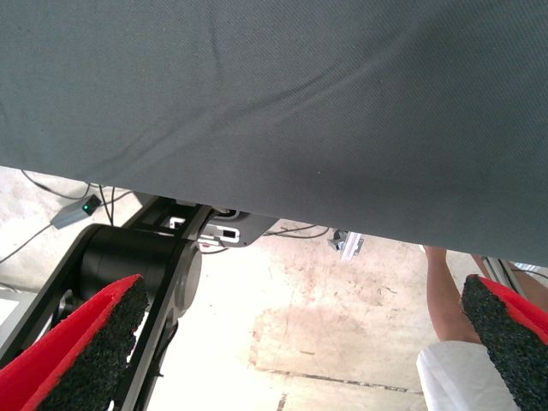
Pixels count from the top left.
* **the surface at (264,306) vs the surface at (493,163) farther:** The surface at (264,306).
* **the surface at (159,148) vs the surface at (333,86) farther:** The surface at (159,148).
* **viewer distance to the surface at (221,67):** 0.149 m.
* **Euclidean the surface at (221,67)–the surface at (104,99):** 0.064 m.
* **depth to the surface at (104,99):** 0.165 m.
